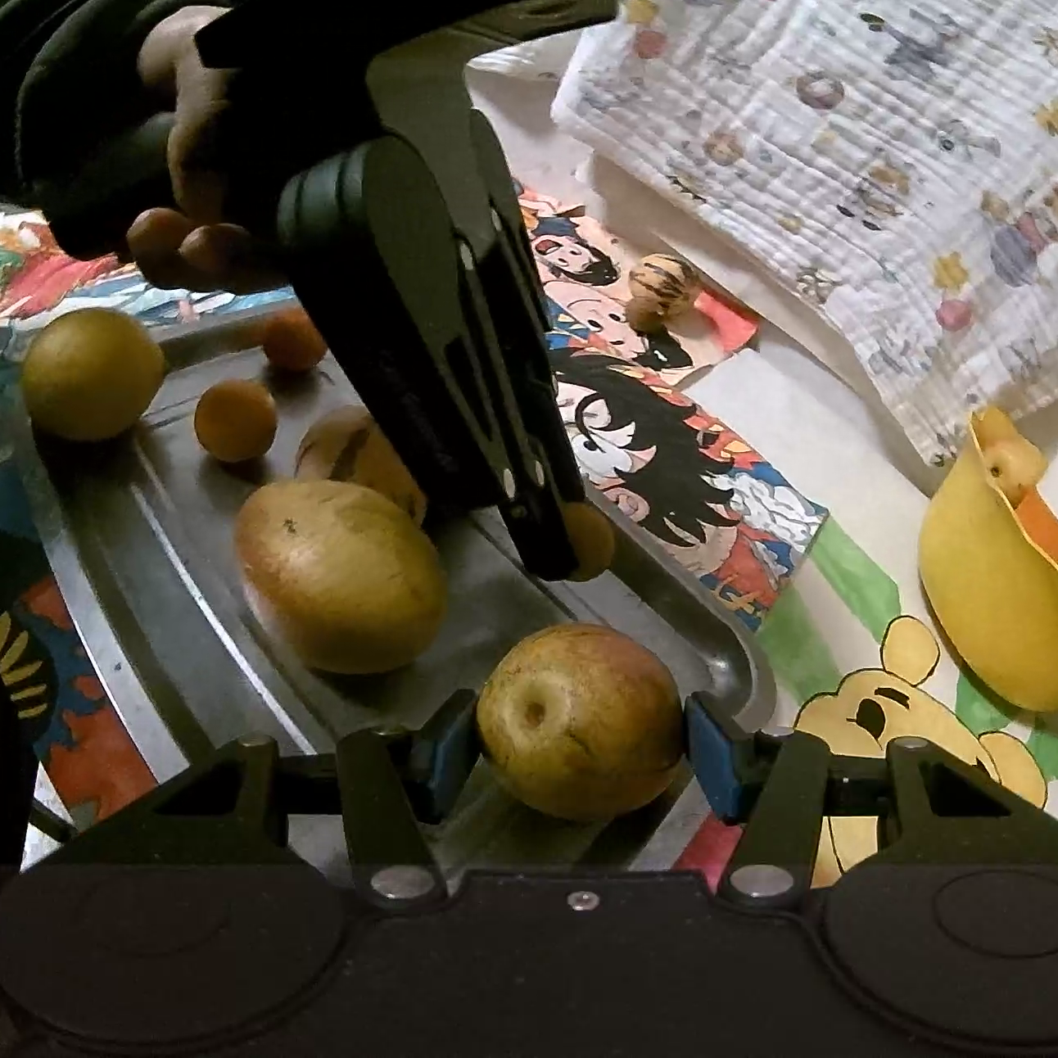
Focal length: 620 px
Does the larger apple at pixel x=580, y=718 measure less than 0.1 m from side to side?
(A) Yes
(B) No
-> A
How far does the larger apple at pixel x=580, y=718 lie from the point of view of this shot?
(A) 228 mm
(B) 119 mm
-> B
